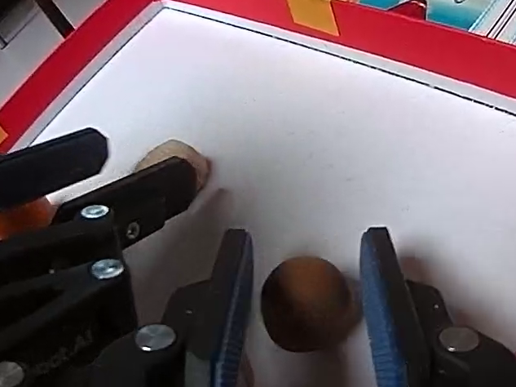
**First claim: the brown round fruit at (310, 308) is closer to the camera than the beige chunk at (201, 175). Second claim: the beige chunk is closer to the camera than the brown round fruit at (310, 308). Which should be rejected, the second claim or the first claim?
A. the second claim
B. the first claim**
A.

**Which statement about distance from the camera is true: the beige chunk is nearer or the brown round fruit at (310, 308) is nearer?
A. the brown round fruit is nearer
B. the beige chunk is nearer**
A.

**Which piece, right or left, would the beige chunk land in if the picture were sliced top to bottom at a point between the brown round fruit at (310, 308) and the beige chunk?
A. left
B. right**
A.

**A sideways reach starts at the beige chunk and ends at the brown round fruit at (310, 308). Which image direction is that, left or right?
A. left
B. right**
B.

